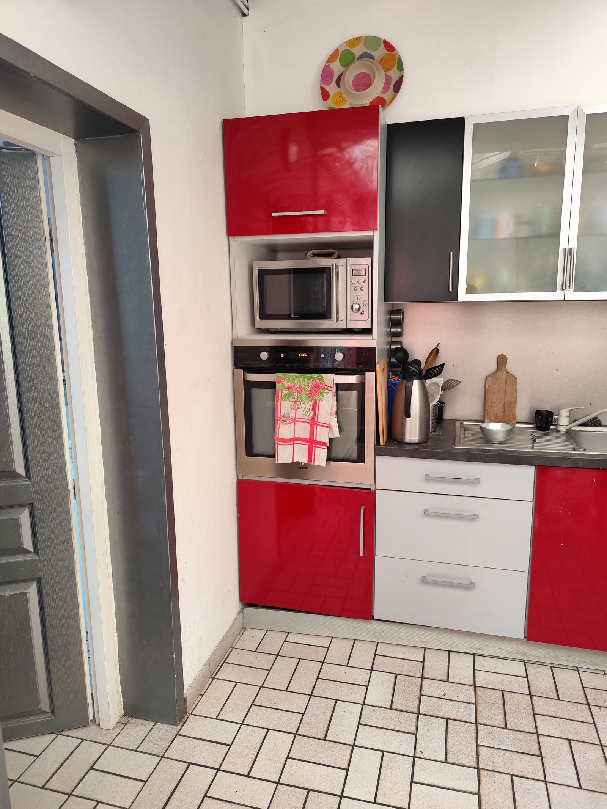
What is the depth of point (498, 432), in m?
2.15
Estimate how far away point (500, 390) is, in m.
2.48
